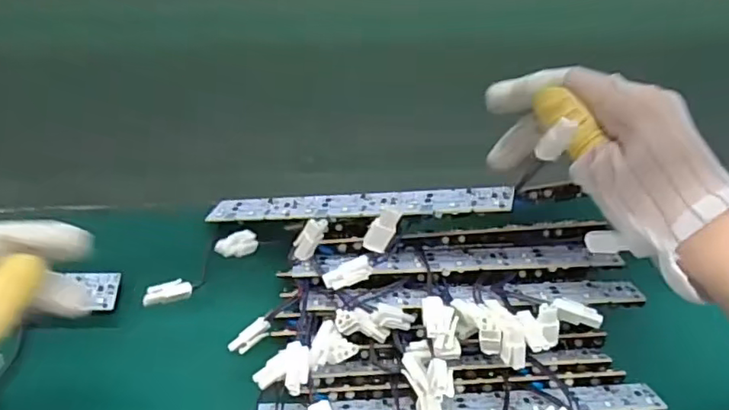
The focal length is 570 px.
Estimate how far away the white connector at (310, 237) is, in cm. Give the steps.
Edges: (321, 218), (297, 260)
True size ≈ 2.5 cm
Size in pixels = √((321 − 297)² + (260 − 218)²) = 48 px
Distance = focal length × true size ÷ size in pixels = 570 × 2.5 ÷ 48 = 29.7 cm
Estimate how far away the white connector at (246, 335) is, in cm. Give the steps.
Edges: (231, 352), (268, 321)
True size ≈ 2.8 cm
Size in pixels = √((268 − 231)² + (352 − 321)²) = 48 px
Distance = focal length × true size ÷ size in pixels = 570 × 2.8 ÷ 48 = 33.2 cm
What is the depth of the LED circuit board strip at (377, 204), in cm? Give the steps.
Edges: (208, 213), (513, 198)
True size ≈ 18.1 cm
Size in pixels = √((513 − 208)² + (213 − 198)²) = 305 px
Distance = focal length × true size ÷ size in pixels = 570 × 18.1 ÷ 305 = 33.8 cm
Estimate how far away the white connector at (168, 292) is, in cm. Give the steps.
Edges: (142, 298), (193, 286)
True size ≈ 3.0 cm
Size in pixels = √((193 − 142)² + (298 − 286)²) = 52 px
Distance = focal length × true size ÷ size in pixels = 570 × 3.0 ÷ 52 = 32.9 cm
